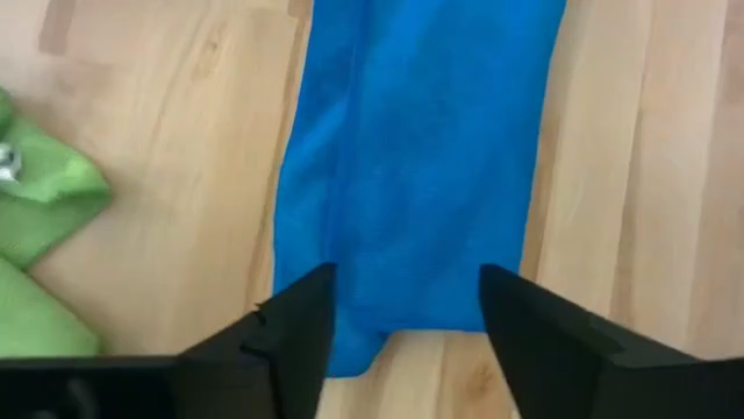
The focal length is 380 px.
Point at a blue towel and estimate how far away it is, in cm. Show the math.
Location: (409, 167)
Edges: (285, 159), (528, 202)
Span in the image = sqrt((528 - 285)^2 + (202 - 159)^2) = 247 px
True span ≈ 12.2 cm
Distance from the camera = focal length * true span / span in the image = 380 * 12.2 / 247 = 18.8 cm
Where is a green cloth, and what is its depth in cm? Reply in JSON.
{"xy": [61, 193], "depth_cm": 16.0}
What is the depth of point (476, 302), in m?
0.184
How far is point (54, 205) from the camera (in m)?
0.160
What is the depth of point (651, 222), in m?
0.206
